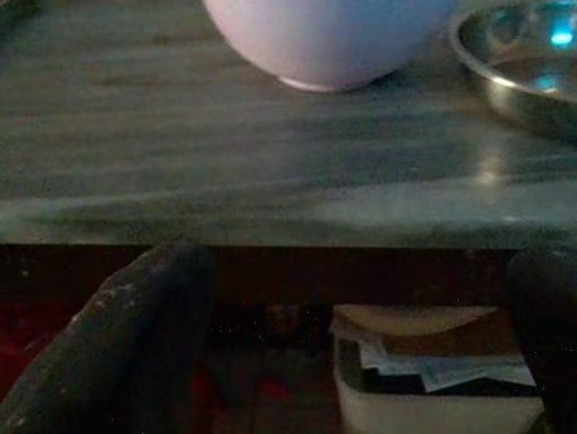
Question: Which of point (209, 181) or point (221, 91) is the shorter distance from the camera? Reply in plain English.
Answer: Point (209, 181) is closest.

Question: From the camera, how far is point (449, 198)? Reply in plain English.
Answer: 196 millimeters or so.

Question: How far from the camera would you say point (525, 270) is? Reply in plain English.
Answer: The camera is 92 millimeters from point (525, 270).

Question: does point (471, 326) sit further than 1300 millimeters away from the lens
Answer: No

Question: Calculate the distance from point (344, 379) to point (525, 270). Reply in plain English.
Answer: About 630 millimeters.

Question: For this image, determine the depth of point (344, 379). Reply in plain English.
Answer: The camera is 685 millimeters from point (344, 379).

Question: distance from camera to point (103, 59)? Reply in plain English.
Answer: That's 315 millimeters.

